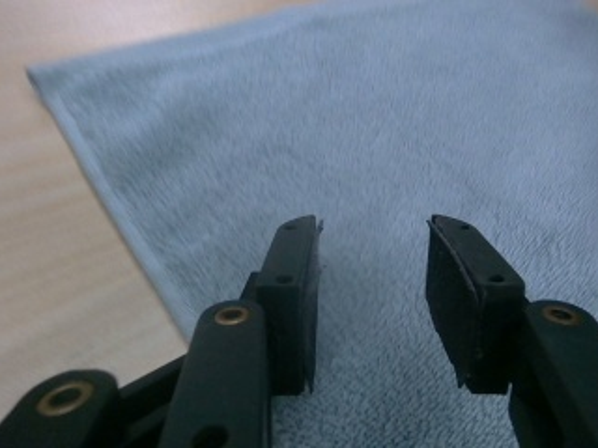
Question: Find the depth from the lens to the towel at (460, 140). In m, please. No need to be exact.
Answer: 0.19 m.

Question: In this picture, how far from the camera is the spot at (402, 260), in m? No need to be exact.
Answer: It's about 0.14 m away.

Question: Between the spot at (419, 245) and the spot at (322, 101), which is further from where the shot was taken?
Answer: The spot at (322, 101) is the more distant one.

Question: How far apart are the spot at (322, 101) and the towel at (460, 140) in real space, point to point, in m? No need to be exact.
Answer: The distance is about 0.07 m.

